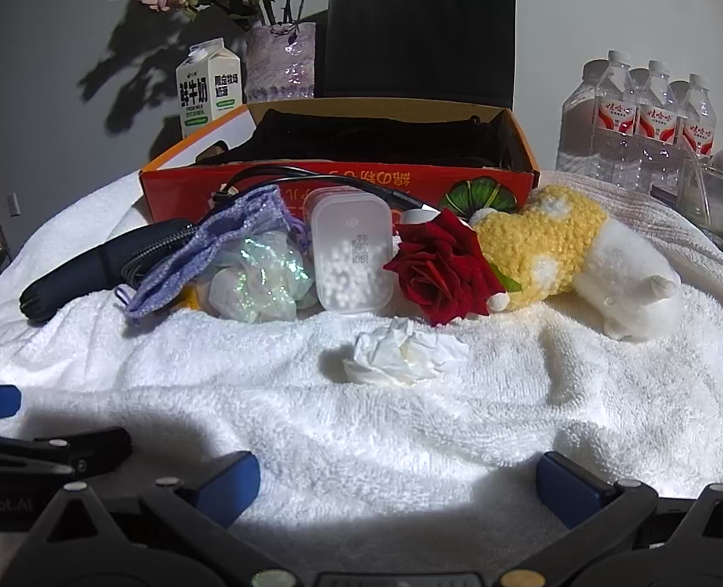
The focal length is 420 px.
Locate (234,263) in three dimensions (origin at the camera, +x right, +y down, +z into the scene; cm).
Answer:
(-6.6, -1.6, 21.4)

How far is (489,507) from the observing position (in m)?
0.121

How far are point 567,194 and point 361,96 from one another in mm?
384

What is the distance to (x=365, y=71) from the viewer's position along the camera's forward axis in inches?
20.34

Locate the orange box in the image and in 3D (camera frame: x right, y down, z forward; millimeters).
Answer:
(275, 194), at (-39, -45, 187)

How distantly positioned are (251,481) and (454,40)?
20.79 inches

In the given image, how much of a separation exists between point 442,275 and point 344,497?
110 millimetres

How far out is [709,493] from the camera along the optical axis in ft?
0.199

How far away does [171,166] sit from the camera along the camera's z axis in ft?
1.224

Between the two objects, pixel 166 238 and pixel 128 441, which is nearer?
pixel 128 441

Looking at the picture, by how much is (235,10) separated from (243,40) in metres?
0.158

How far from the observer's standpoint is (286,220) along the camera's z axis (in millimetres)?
214

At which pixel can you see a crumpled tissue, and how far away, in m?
[402,359], 0.166 m

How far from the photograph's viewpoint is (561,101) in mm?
531

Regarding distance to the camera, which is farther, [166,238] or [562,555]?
[166,238]

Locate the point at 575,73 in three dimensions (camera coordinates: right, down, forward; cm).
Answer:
(29.5, -33.3, 50.1)

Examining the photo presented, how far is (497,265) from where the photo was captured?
0.218m

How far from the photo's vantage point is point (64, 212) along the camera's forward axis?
14.58 inches

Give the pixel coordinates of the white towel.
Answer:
[513,402]

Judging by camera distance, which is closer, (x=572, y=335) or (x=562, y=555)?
(x=562, y=555)
